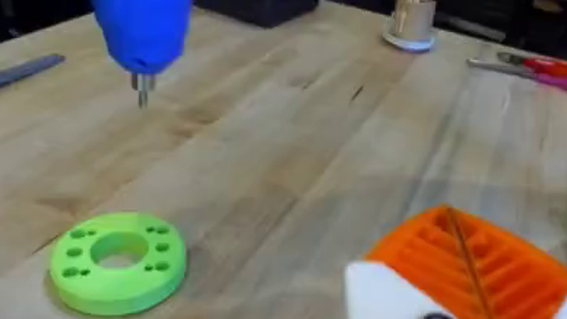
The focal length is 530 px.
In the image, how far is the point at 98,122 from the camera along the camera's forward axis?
0.556m

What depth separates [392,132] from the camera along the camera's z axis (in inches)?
23.42

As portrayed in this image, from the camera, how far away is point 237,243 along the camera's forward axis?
41.8cm

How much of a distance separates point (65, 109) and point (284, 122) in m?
0.227

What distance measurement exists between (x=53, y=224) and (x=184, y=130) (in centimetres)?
17.6

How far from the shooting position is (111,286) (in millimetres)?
345

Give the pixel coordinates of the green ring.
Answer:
(120,264)

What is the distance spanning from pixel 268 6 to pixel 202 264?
1.720ft

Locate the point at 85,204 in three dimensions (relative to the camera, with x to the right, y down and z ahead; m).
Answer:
(-0.161, 0.037, 0.445)

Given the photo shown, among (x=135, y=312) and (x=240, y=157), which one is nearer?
(x=135, y=312)

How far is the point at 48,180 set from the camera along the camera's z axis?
466 mm

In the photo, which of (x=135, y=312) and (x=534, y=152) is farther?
(x=534, y=152)

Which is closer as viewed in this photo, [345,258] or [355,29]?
[345,258]

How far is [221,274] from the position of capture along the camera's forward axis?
38.9 cm

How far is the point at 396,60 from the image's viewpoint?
0.783 m

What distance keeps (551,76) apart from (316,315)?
1.939 ft

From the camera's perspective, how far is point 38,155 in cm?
49.6

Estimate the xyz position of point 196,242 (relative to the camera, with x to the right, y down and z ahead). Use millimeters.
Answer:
(-67, 64, 416)
